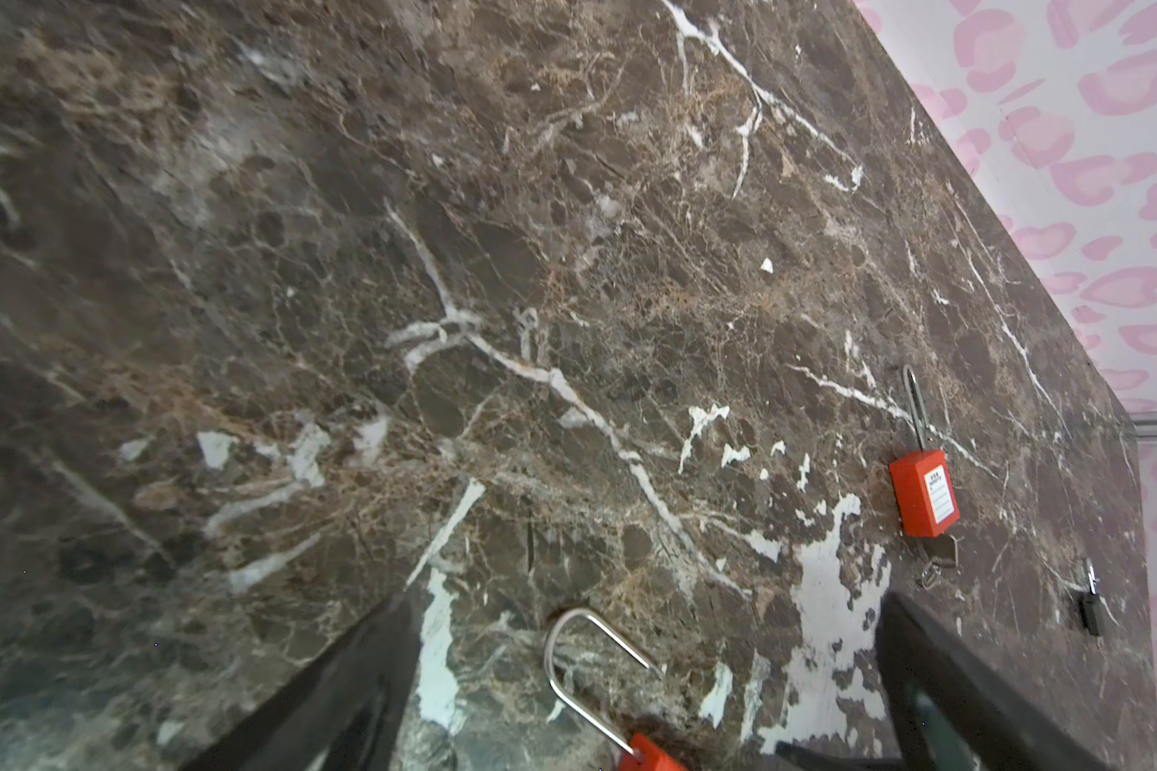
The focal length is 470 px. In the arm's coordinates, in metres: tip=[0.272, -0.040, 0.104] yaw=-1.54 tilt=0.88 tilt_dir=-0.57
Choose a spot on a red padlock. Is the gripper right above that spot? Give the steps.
Red padlock: at (922, 483)
Spot straight below the gripper: (485, 553)
Gap right in the image ≈ 0.276 m
Gap up in the image ≈ 0.018 m
Image right, in the arm's axes = (cos(yaw), sin(yaw)) = (cos(-1.54), sin(-1.54)) = (0.031, -1.000)
Image up, in the arm's axes = (-sin(yaw), cos(yaw)) = (1.000, 0.031)
Move = gap right * image right + gap up * image up = 0.276 * (0.031, -1.000) + 0.018 * (1.000, 0.031) = (0.027, -0.275) m
New position = tip + move = (0.272, -0.040) + (0.027, -0.275) = (0.299, -0.315) m
Distance to move = sqrt(0.027^2 + (-0.275)^2) = 0.276 m
Lined up (within 0.02 m)? 0.276 >= 0.02, so no
